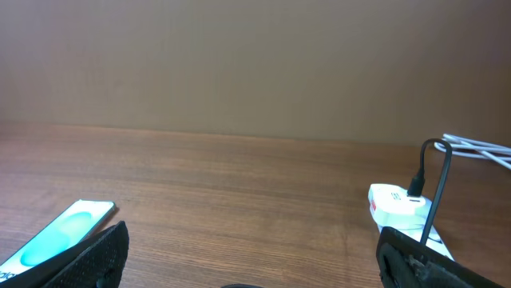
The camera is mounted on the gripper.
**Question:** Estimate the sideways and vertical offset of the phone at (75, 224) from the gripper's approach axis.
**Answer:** Left by 24.7 centimetres; down by 17.8 centimetres.

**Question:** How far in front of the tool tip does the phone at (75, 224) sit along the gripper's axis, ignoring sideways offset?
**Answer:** 20.3 centimetres.

